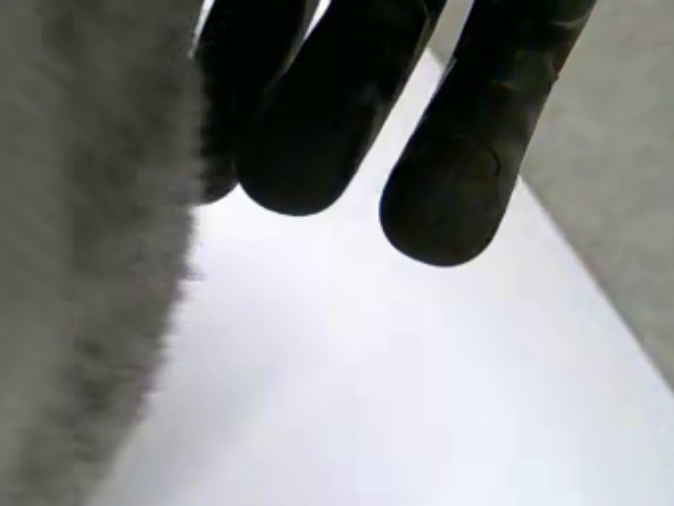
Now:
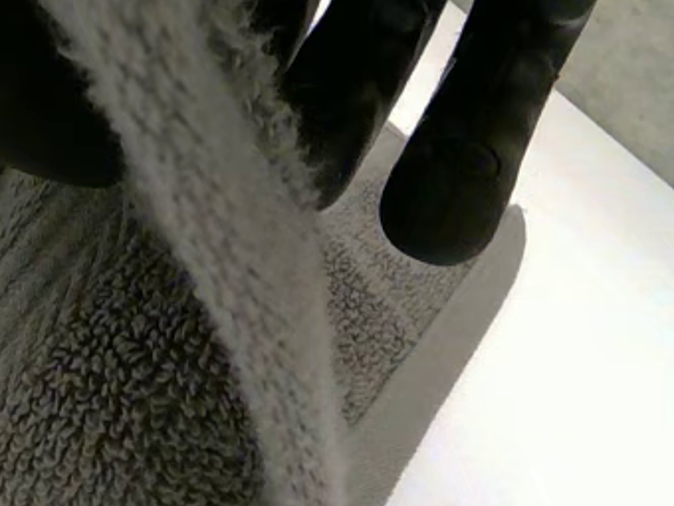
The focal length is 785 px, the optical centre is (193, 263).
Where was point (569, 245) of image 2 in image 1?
[426, 309]
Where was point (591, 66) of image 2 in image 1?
[538, 143]
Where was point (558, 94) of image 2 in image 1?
hidden
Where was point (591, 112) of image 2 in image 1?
[530, 181]
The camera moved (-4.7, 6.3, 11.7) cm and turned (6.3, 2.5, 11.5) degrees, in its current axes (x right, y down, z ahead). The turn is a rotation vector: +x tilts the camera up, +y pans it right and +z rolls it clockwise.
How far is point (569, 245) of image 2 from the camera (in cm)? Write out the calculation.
Match in image 1: (426, 309)
Lens distortion: small
Without the rotation = (426, 309) rotated by (-6.3, -2.5, -11.5) degrees = (404, 351)
Disparity in x = 404 − 569 = -165 px
Pixels from centre = 404 − 193 = 211 px
Depth = (focal length × move right − pixels from centre × move ahead) / disparity = (785 × (-4.7) − 211 × 11.7) / (-165) = (-3689.5 − 2468.7) / (-165) = -6158.2 / (-165) = 37.3 cm
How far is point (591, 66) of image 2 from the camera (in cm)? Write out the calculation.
Match in image 1: (538, 143)
Lens distortion: small
Without the rotation = (538, 143) rotated by (-6.3, -2.5, -11.5) degrees = (472, 170)
Disparity in x = 472 − 591 = -119 px
Pixels from centre = 472 − 193 = 279 px
Depth = (focal length × move right − pixels from centre × move ahead) / disparity = (785 × (-4.7) − 279 × 11.7) / (-119) = (-3689.5 − 3264.3) / (-119) = -6953.8 / (-119) = 58.4 cm
